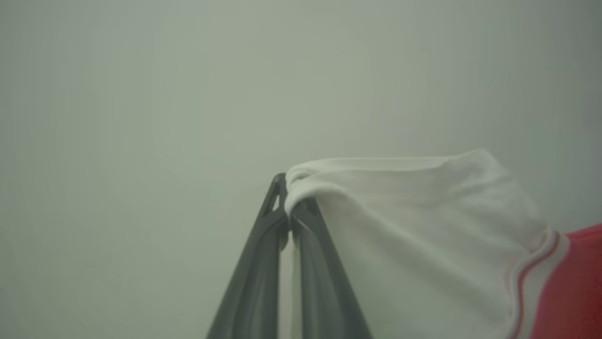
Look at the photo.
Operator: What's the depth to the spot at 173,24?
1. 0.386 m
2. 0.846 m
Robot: 1
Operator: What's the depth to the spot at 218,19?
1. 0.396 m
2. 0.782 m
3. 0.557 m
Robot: 1
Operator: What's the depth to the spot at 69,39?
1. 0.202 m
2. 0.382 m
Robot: 2
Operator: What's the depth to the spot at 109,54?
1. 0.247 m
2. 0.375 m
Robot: 2
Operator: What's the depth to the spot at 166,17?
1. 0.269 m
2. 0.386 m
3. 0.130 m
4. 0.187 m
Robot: 2
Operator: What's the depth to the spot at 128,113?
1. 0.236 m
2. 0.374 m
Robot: 2
